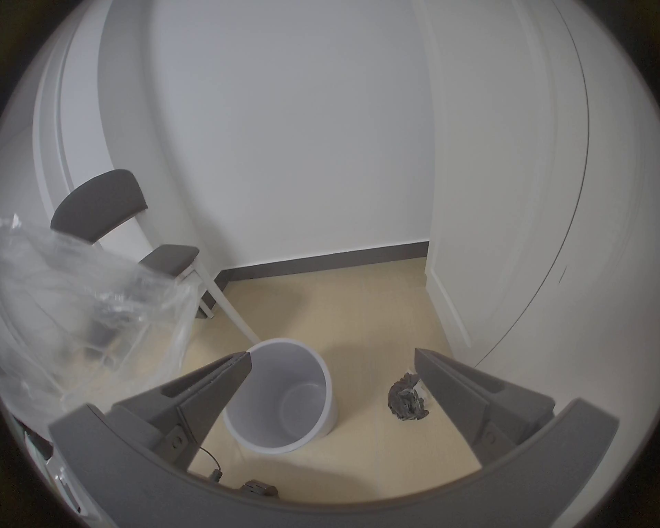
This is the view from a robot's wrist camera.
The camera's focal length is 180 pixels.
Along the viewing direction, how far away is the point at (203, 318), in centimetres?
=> Around 78.7 cm
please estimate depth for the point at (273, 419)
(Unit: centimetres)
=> Around 37.2 cm
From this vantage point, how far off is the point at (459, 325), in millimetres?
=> Around 396 mm
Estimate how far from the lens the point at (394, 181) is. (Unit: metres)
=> Around 0.636 m
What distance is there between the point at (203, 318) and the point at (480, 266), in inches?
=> Around 44.1 in
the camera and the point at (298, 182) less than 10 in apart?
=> Nope
